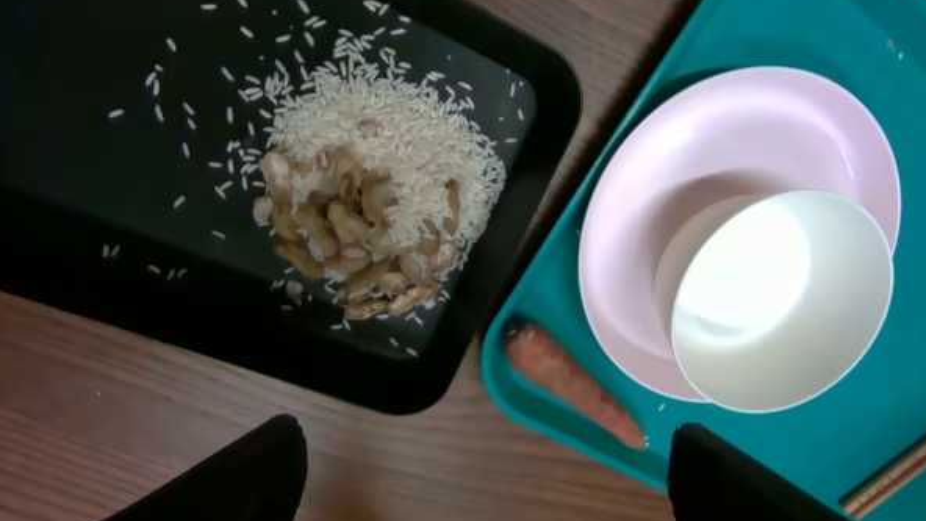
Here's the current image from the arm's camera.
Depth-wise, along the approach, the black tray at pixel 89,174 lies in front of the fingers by 157mm.
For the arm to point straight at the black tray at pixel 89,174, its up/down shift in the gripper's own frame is 6mm up.
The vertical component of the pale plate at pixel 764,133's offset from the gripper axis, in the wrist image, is 16mm up.
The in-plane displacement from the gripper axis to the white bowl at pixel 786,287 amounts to 173mm right and 70mm down.
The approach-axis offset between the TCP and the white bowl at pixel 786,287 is 188mm.
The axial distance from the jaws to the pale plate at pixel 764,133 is 202mm.
